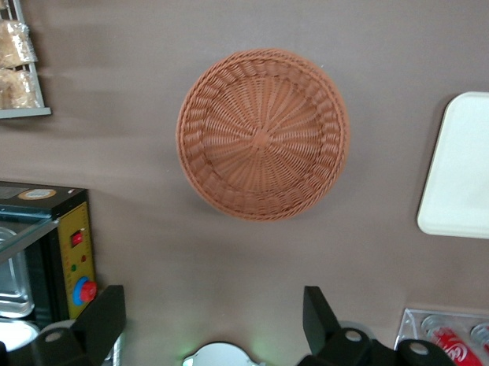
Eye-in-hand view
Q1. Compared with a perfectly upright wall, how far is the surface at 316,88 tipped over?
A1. approx. 29 degrees

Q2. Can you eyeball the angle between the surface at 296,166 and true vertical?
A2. approx. 88 degrees

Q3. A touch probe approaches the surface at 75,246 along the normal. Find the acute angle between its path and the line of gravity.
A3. approx. 90 degrees

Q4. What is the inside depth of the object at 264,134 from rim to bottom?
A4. approx. 0.05 m

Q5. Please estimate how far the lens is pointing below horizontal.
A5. approx. 73 degrees

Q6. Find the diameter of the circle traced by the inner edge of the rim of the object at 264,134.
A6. approx. 0.27 m

